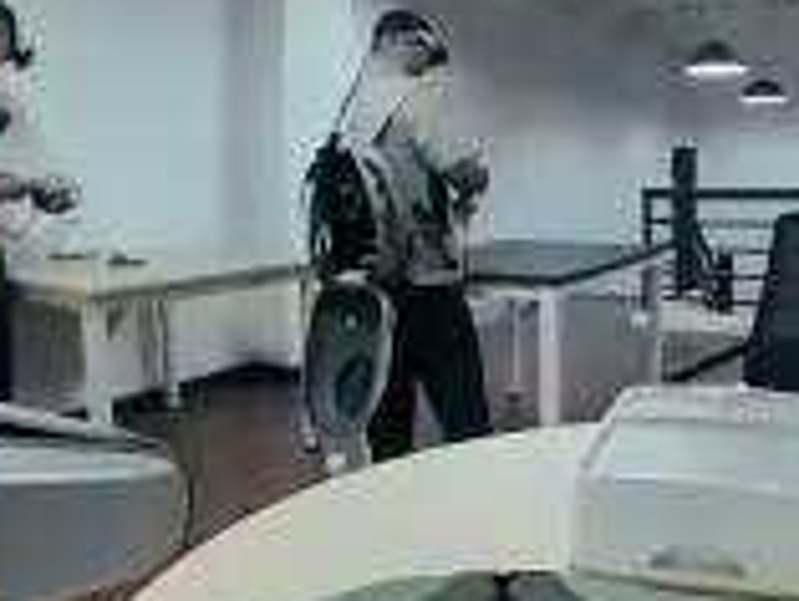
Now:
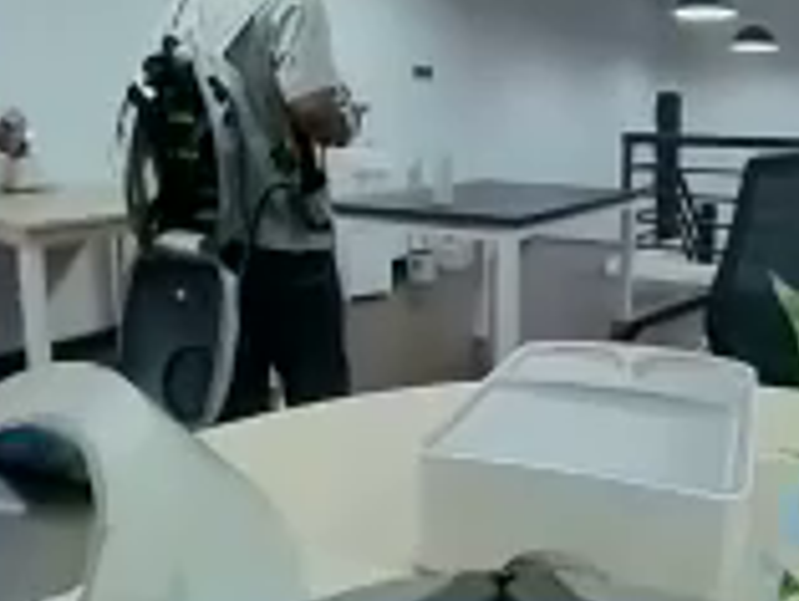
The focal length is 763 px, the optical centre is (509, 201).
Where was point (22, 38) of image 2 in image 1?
[71, 106]
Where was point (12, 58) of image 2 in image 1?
[59, 130]
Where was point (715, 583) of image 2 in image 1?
out of view
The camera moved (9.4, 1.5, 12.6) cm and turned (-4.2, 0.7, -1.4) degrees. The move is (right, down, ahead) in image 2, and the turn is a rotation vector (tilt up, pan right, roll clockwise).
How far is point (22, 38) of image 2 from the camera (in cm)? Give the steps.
Same point in image 1: (71, 106)
Lens distortion: too large to triangulate
Depth ≈ 275.1 cm
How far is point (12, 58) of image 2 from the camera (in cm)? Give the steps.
Same point in image 1: (59, 130)
Lens distortion: too large to triangulate
Depth ≈ 272.1 cm
